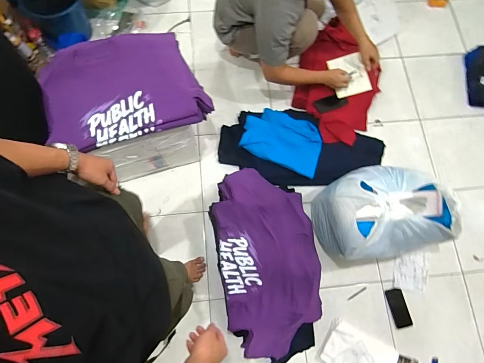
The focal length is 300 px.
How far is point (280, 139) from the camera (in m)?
1.443
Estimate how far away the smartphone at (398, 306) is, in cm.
136.5
